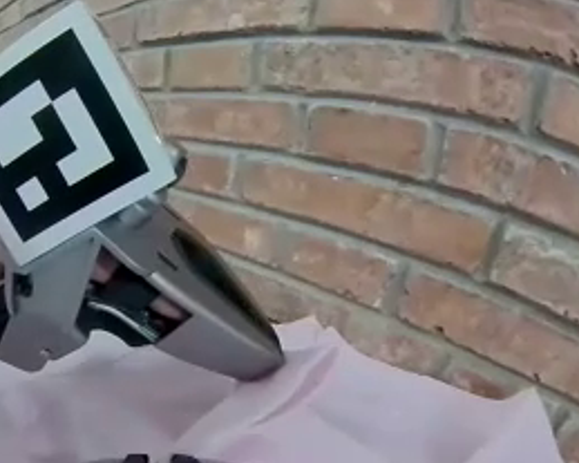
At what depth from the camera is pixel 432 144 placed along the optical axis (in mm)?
291

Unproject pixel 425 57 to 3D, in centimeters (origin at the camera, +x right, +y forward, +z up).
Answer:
(11.6, 28.1, 14.1)

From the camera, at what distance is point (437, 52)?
0.277 metres

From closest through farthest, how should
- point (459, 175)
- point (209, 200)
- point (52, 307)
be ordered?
point (52, 307), point (459, 175), point (209, 200)

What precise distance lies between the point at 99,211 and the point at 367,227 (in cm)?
25.4

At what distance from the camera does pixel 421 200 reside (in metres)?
0.301

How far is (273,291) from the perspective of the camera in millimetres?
373

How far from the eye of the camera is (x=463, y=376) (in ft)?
0.978

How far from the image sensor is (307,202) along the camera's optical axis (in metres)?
0.344

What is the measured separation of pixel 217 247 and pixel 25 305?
28.4 centimetres

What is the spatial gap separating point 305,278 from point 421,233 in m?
0.119

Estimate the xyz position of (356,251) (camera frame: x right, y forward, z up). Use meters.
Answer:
(0.062, 0.330, -0.018)

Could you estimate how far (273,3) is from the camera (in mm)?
323

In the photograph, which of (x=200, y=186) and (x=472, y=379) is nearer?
(x=472, y=379)

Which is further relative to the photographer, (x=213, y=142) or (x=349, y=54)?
(x=213, y=142)

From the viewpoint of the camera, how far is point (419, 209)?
11.94 inches

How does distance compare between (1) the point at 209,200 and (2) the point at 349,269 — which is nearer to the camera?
(2) the point at 349,269

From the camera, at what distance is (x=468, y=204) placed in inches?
11.25

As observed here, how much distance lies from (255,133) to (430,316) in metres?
0.240

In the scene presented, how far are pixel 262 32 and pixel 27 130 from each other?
0.968 ft

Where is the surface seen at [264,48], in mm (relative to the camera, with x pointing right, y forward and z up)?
(-15, 336, 184)

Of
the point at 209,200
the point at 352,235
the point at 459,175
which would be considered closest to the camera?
the point at 459,175

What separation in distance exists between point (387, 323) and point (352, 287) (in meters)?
0.047
